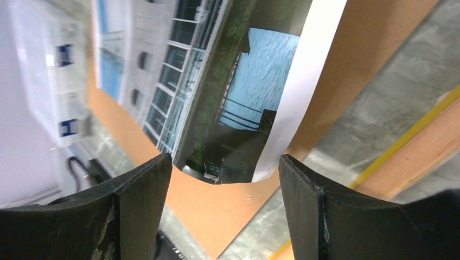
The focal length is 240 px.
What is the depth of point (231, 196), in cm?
22.8
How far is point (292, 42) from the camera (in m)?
0.120
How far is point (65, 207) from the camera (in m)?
0.062
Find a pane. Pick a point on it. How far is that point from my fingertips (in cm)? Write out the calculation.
Where the fingertips would meet: pixel (225, 158), depth ≈ 14.9 cm
Pane: pixel (184, 27), depth ≈ 16.5 cm
Ahead = object depth - fingertip depth = 16.5 - 14.9 = 1.6 cm
Right of the fingertips ≈ -2.9 cm
Down from the fingertips ≈ -9.0 cm
Distance = √(ahead² + right² + down²) = √(1.6² + (-2.9)² + (-9.0)²) = 9.6 cm
